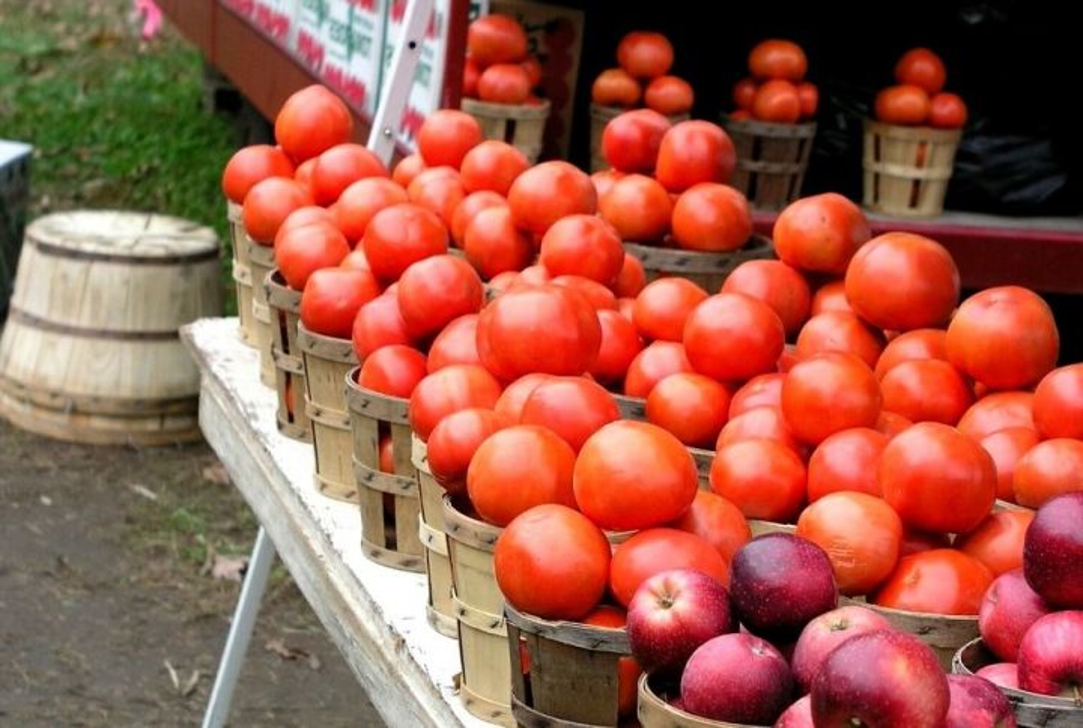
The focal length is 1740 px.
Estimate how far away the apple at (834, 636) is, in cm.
158.9
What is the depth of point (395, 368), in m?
2.551
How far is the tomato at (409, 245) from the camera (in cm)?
287.7
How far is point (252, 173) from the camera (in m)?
3.637
